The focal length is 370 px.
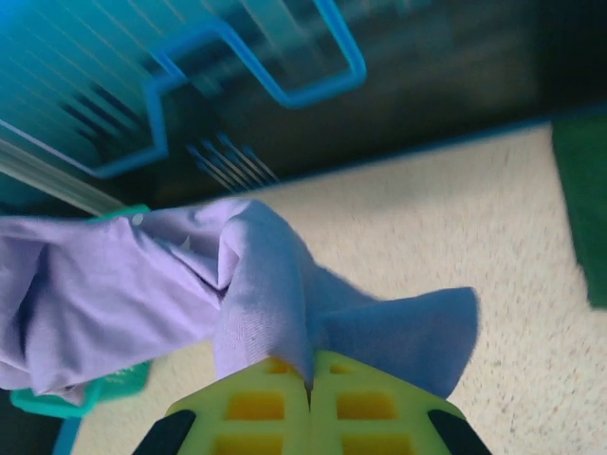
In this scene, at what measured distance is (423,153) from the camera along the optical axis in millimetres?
536

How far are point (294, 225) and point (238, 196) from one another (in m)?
0.17

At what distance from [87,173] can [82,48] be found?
346 millimetres

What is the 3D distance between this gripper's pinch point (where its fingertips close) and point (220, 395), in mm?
31

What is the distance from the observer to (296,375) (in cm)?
7.6

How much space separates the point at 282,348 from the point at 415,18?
1.306ft

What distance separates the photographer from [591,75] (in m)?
0.41

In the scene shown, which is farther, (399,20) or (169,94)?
(169,94)

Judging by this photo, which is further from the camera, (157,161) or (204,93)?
(157,161)

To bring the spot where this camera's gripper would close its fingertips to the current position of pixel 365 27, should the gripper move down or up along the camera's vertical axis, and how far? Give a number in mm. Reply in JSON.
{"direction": "up", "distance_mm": 252}

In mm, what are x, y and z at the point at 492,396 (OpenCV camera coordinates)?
(190, 167, 371)

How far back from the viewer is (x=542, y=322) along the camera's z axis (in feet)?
1.23

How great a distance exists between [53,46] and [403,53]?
43.7cm

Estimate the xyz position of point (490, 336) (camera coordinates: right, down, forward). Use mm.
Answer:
(199, 113, 394)

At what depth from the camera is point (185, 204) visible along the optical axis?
815mm

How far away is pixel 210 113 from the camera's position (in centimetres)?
54.5

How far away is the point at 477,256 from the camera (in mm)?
437

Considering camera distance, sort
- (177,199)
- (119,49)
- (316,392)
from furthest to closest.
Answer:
(177,199) > (119,49) > (316,392)

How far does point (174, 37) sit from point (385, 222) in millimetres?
354

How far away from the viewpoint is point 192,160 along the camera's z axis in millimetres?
660

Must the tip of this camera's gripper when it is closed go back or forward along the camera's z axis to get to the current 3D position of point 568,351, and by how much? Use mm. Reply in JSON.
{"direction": "forward", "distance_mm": 262}

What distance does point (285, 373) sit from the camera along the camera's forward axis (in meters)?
0.08

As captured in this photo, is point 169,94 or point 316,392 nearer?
point 316,392

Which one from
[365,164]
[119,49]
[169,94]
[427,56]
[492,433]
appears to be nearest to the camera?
[492,433]

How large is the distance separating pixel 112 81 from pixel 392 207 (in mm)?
427

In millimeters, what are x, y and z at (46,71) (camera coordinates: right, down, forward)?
(-357, -221, 508)

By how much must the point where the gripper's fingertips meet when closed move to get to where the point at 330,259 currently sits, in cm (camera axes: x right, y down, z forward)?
(3.6, 0.6, 45.0)
